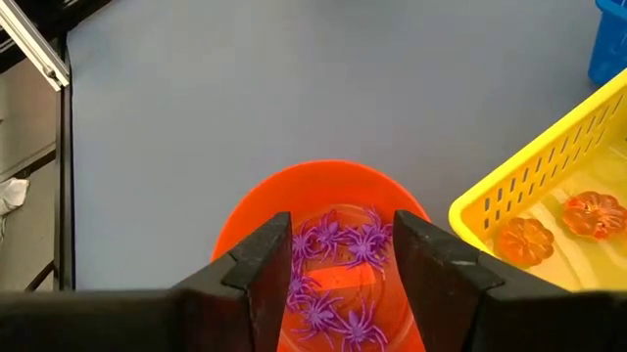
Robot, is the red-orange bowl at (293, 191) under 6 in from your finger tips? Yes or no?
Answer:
Yes.
